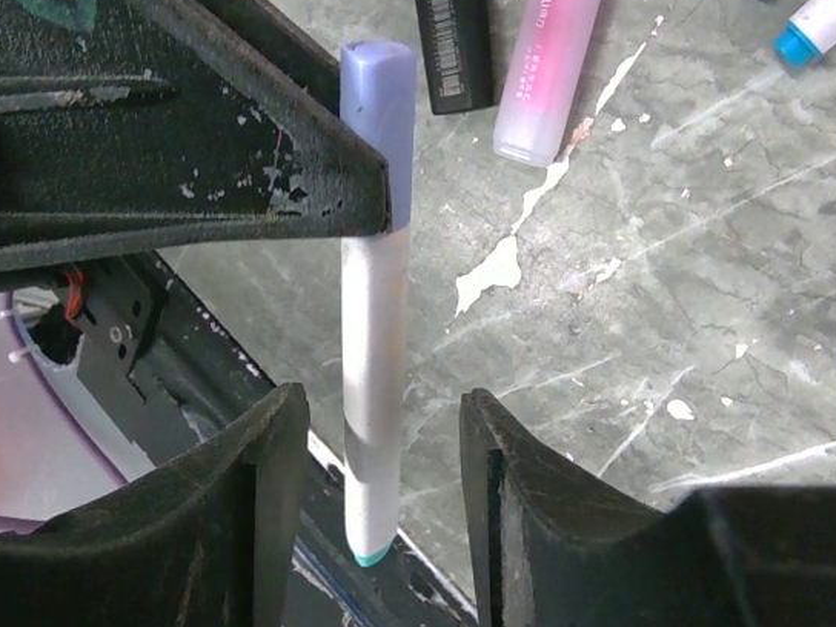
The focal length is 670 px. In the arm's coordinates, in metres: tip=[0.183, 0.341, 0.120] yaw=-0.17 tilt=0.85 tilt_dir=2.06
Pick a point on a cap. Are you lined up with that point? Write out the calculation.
Cap: pixel (793, 45)
Going straight down, the gripper lands at: (575, 310)
Error right in the image ≈ 0.061 m
Error up in the image ≈ 0.082 m
Image right, in the arm's axes = (cos(yaw), sin(yaw)) = (cos(-0.17), sin(-0.17)) = (0.986, -0.169)
Image up, in the arm's axes = (-sin(yaw), cos(yaw)) = (0.169, 0.986)
Move = error right × image right + error up × image up = 0.061 × (0.986, -0.169) + 0.082 × (0.169, 0.986) = (0.074, 0.071) m
Goal = tip + move = (0.183, 0.341) + (0.074, 0.071) = (0.257, 0.412) m
Distance to move = √(0.074² + 0.071²) = 0.103 m
Lined up (within 0.02 m)? 0.103 ≥ 0.02, so no
